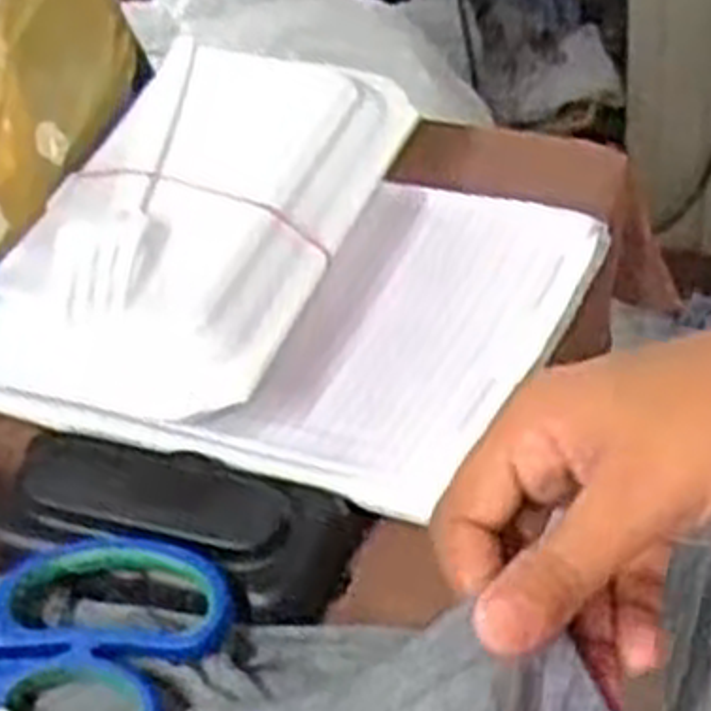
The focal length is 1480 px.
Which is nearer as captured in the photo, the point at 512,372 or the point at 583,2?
the point at 512,372

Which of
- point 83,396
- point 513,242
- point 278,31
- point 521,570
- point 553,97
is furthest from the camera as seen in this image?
point 553,97

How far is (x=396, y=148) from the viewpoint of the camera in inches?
21.66

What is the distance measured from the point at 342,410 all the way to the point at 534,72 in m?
1.361

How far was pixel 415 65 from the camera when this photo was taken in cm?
90.9

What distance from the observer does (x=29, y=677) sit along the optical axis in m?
0.412

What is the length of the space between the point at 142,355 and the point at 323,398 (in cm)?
6.3

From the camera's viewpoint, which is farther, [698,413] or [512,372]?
[512,372]

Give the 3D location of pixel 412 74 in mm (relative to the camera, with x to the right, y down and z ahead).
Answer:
(35, -170, 903)

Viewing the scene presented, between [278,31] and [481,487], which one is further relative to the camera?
[278,31]

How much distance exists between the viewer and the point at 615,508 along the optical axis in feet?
1.226

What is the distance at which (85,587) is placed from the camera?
444mm

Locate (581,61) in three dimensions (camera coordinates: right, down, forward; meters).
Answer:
(0.279, -0.362, 1.824)

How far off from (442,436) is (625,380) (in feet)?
0.309

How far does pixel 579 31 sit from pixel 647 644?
1.539 metres

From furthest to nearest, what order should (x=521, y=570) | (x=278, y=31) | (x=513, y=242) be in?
(x=278, y=31)
(x=513, y=242)
(x=521, y=570)

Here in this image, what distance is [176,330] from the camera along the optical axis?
0.469 metres

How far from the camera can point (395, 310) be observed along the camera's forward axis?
1.742 feet

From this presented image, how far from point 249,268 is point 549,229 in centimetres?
11.7

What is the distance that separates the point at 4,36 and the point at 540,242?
0.202 m

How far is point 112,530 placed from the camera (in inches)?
17.47

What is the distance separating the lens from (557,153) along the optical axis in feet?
1.923

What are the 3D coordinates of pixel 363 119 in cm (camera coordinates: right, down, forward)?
(0.3, -8.6, 54.6)
